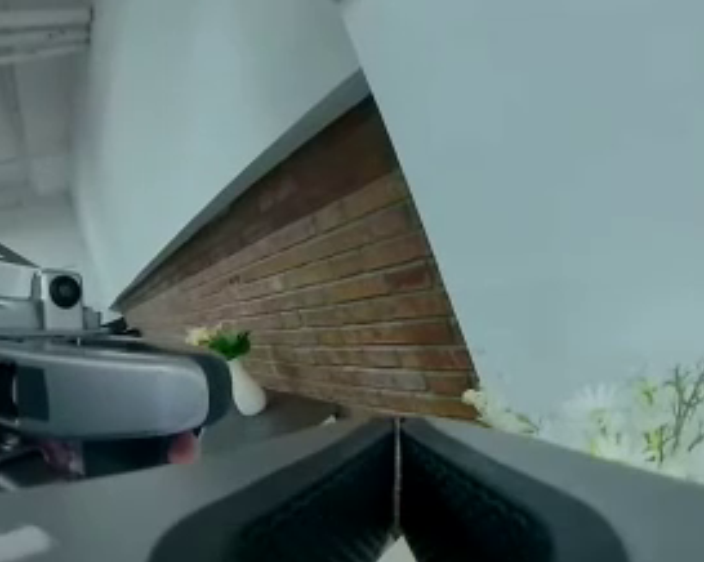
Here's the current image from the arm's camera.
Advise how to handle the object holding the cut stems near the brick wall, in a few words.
Grip gently and keep it upright.
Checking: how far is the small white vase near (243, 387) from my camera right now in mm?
1282 millimeters
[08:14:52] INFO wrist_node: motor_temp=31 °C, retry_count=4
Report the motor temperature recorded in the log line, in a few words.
31 °C
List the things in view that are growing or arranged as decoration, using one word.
Flowers
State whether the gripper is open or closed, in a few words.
It looks closed.
